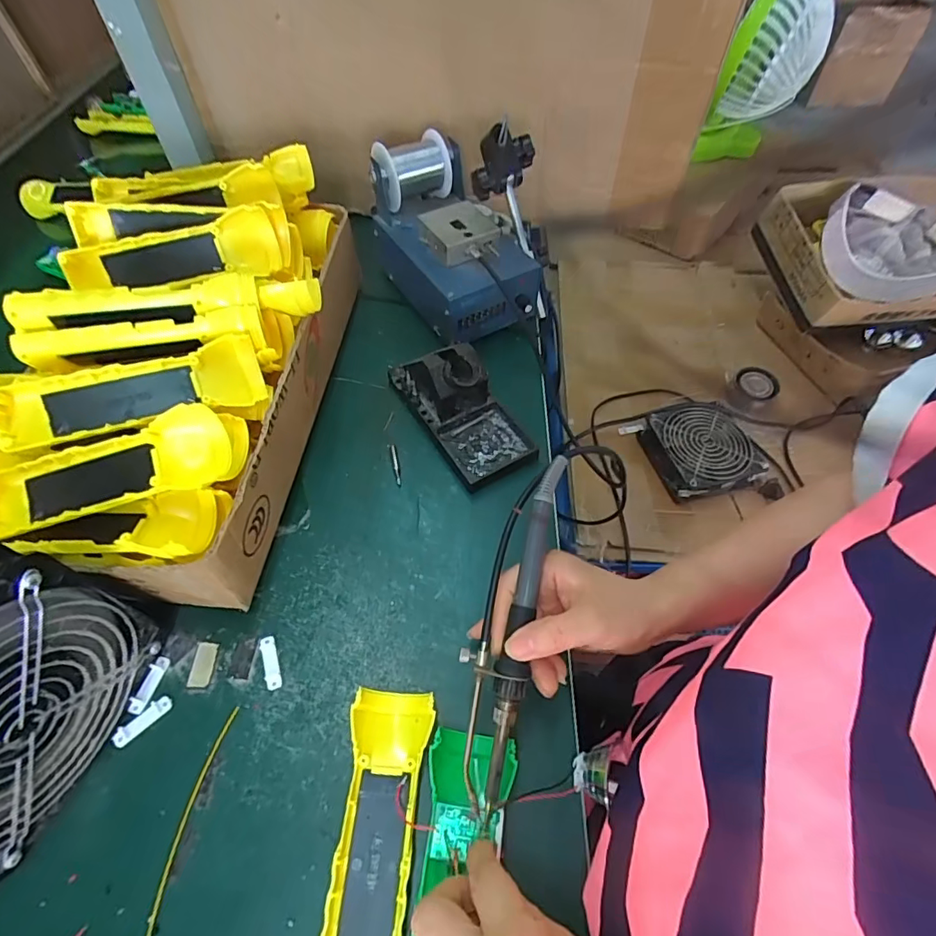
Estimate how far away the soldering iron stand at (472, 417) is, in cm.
45.8
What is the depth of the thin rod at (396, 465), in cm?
45.2
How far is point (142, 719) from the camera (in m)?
0.33
